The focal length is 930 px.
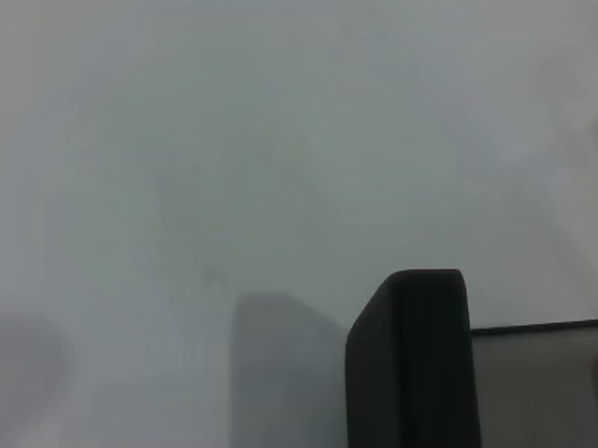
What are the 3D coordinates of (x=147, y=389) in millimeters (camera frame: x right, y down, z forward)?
(-44, 49, 270)

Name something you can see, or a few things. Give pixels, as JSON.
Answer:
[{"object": "case", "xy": [430, 435]}]

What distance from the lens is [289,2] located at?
0.321 meters

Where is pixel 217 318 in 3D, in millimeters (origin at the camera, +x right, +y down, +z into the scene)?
(-25, 29, 281)

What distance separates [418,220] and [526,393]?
6.2 centimetres

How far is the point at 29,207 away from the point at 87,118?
35mm

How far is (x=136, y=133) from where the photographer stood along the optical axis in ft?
0.972

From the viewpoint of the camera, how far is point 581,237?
30.8 centimetres

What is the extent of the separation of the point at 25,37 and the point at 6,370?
0.110 meters

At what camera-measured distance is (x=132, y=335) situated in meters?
0.275

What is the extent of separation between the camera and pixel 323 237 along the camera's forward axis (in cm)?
29.5

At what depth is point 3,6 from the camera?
0.303 m

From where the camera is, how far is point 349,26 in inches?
12.64

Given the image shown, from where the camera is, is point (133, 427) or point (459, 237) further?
point (459, 237)

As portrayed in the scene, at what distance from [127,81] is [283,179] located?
2.38 inches

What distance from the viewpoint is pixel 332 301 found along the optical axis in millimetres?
288
